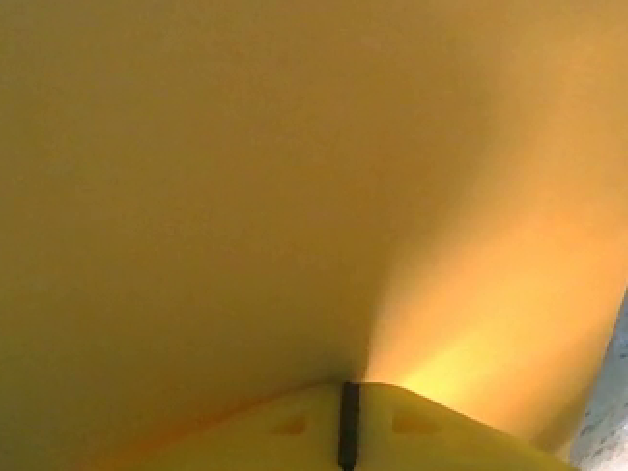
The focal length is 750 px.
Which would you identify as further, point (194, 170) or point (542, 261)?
point (542, 261)

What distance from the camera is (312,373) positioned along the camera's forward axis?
3.43 inches

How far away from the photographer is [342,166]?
7.0cm

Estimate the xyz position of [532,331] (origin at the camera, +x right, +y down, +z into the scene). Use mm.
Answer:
(32, 14, 110)

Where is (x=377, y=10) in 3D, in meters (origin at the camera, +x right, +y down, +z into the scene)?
(0.005, -0.019, 0.061)

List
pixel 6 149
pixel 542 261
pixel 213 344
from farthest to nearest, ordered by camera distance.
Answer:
pixel 542 261 > pixel 213 344 > pixel 6 149

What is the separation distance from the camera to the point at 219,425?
8.0 centimetres

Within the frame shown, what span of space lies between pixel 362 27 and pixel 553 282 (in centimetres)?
5.7

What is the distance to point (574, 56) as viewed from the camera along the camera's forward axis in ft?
0.254

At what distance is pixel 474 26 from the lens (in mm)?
67

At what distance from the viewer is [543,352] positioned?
0.382 feet

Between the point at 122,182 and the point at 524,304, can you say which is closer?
the point at 122,182

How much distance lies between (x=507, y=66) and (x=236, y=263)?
33 mm

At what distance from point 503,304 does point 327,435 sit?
0.114 ft

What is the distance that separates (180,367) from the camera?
0.075 meters

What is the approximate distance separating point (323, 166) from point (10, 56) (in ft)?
0.095

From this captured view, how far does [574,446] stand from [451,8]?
0.382ft

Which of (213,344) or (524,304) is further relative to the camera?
(524,304)

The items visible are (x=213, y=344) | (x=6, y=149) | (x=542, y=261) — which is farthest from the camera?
(x=542, y=261)

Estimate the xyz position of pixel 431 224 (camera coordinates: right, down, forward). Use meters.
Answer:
(0.013, -0.001, 0.082)

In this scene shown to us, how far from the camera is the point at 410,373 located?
98mm

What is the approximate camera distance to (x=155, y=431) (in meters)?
0.079
